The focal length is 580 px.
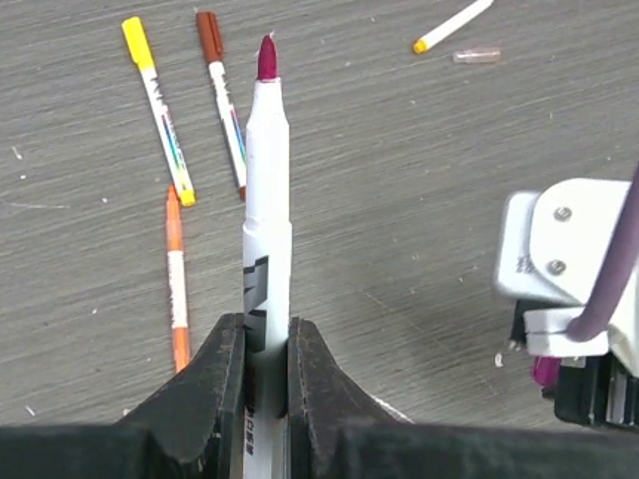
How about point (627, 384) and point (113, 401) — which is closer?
point (627, 384)

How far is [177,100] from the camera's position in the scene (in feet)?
1.298

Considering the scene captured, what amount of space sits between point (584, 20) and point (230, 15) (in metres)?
0.271

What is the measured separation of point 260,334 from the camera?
4.83 inches

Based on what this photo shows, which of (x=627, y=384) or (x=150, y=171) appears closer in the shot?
(x=627, y=384)

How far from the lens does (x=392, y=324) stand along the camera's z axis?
1.244ft

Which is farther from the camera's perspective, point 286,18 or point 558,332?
point 286,18

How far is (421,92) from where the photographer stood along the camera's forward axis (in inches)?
16.84

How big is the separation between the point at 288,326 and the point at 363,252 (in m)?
0.260

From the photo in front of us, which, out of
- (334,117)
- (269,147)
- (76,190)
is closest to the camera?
(269,147)

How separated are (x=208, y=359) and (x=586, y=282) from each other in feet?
0.465

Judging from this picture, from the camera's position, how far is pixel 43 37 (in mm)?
392

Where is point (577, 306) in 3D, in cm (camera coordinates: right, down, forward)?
(8.6, 2.2, 19.9)

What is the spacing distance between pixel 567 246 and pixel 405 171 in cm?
21.3

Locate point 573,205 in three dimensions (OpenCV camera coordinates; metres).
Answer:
(0.087, -0.012, 0.207)

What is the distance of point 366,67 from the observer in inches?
16.77

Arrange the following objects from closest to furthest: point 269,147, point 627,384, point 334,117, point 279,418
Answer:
point 269,147, point 279,418, point 627,384, point 334,117

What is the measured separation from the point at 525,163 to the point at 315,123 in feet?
0.499

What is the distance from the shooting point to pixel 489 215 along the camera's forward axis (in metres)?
0.411

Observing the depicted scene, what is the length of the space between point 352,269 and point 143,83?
0.626ft

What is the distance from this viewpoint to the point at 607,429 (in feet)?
0.777

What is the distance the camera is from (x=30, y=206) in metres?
0.360

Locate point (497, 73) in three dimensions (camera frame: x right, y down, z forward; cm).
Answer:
(13.0, -12.1, 44.2)
